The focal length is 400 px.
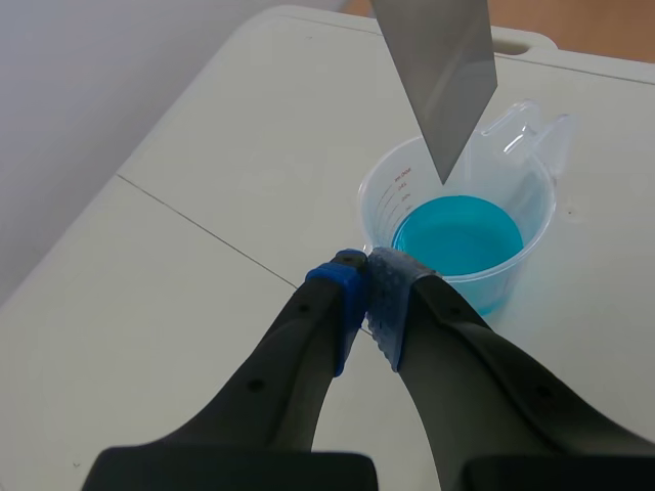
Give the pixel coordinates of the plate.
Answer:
(439, 71)

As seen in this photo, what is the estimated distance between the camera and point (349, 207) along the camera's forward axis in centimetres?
31.9

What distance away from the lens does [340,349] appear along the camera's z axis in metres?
0.098

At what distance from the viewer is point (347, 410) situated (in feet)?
0.829

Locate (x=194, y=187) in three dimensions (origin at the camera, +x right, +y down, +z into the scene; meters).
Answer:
(-0.130, -0.063, 0.385)

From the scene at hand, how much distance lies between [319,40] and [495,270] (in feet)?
1.153

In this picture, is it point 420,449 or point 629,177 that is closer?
point 420,449

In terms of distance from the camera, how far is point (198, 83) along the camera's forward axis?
0.462 meters

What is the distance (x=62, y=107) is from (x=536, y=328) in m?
0.571

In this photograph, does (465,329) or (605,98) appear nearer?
(465,329)

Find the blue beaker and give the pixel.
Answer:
[457, 237]

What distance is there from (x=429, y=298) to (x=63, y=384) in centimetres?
36.3

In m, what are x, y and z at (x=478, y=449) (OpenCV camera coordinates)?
(0.024, 0.032, 0.066)

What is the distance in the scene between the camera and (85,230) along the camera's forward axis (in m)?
0.411

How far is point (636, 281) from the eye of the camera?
0.759 feet

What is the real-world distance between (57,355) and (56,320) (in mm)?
36

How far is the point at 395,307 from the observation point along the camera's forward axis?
10.0cm

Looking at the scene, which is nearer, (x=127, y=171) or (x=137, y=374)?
(x=137, y=374)

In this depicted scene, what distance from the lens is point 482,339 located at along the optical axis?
0.070 metres
